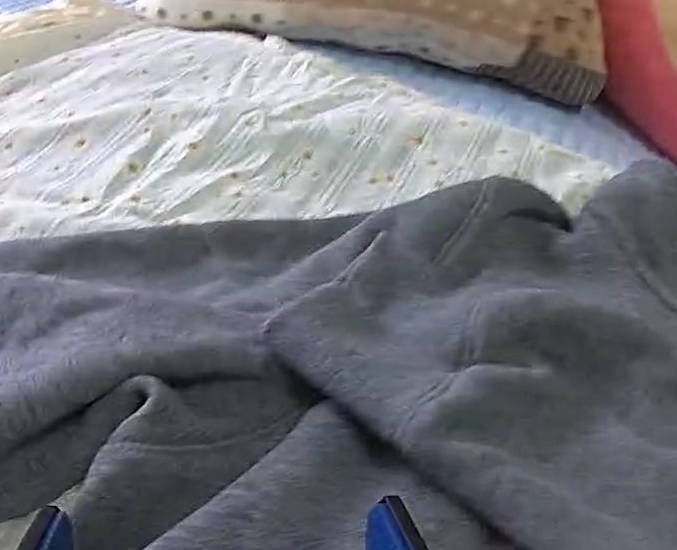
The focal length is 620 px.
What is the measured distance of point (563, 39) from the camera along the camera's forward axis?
46.4cm

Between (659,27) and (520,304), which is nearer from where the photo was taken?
(520,304)

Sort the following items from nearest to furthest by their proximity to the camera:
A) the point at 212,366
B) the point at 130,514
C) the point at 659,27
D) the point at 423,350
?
1. the point at 130,514
2. the point at 212,366
3. the point at 423,350
4. the point at 659,27

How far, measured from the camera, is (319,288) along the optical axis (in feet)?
0.722

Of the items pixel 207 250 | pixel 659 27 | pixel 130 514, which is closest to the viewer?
pixel 130 514

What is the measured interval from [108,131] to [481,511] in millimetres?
285

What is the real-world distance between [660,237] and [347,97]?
215 mm

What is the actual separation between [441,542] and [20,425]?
12.5cm

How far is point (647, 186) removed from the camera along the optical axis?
299 mm

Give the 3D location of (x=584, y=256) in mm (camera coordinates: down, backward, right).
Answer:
(-11, -275, 116)

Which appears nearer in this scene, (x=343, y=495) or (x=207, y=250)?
(x=343, y=495)

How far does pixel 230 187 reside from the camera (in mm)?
317

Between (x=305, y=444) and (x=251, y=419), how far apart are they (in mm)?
18

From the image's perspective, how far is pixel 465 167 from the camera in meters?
0.368

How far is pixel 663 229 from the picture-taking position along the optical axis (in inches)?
11.56

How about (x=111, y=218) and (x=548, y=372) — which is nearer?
(x=548, y=372)

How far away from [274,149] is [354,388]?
19.7cm

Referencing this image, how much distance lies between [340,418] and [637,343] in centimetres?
13.1

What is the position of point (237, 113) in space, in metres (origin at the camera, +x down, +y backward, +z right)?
(-0.097, -0.360, -0.058)

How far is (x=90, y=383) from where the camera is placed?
0.167 meters

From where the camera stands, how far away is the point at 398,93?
1.391 ft

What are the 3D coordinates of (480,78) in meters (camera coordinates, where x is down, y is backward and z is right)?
(-0.175, -0.527, 0.131)

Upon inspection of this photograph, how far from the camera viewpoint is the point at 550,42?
465 mm
